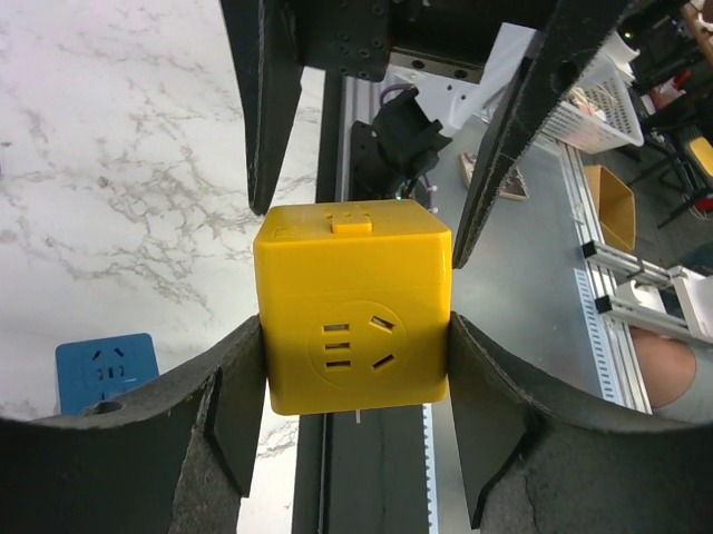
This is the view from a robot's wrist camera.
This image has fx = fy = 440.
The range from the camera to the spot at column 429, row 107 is 19 in.
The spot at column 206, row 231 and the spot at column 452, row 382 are 15 in apart.
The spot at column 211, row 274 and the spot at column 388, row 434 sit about 10 in from each other.
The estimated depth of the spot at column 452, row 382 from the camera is 5 in.
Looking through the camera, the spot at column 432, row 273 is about 5 in away.
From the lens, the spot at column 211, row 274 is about 18 in away.
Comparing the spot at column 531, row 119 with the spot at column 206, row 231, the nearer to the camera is the spot at column 531, row 119.
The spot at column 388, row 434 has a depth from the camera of 19 in.
